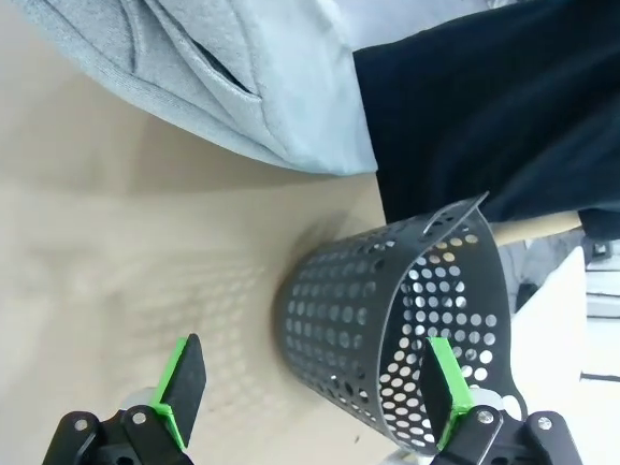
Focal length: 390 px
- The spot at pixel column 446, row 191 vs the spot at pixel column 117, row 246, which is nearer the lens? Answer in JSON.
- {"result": "spot at pixel column 117, row 246"}
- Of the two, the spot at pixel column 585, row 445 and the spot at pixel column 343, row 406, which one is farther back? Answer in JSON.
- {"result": "spot at pixel column 585, row 445"}
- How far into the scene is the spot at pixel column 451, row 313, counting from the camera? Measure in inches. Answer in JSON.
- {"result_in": 18.3}
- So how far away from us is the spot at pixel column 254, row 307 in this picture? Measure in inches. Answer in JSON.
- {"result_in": 17.3}
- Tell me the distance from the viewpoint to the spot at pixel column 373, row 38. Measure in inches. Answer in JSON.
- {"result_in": 77.1}
